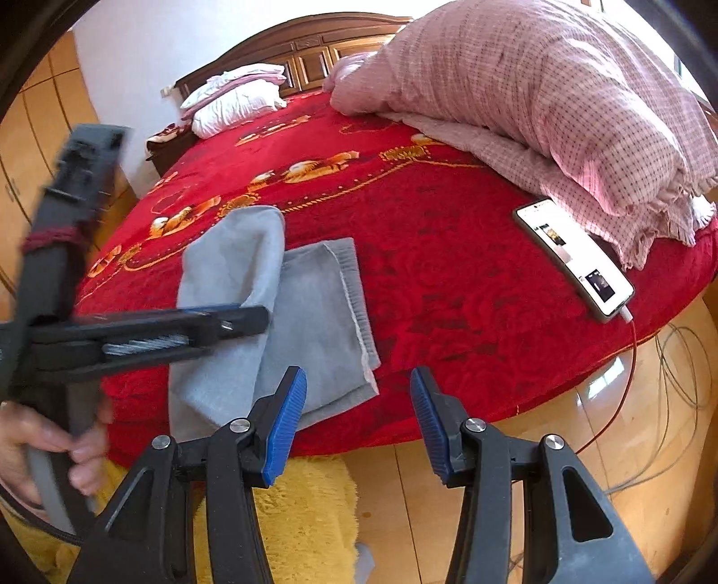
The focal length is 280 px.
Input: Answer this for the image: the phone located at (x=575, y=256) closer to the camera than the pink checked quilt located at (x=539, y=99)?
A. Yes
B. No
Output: B.
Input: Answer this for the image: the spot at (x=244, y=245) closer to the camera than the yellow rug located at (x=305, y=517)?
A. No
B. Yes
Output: A.
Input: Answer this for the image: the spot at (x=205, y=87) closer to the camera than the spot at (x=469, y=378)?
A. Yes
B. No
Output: B.
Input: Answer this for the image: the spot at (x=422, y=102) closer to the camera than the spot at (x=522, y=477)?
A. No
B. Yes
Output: A.
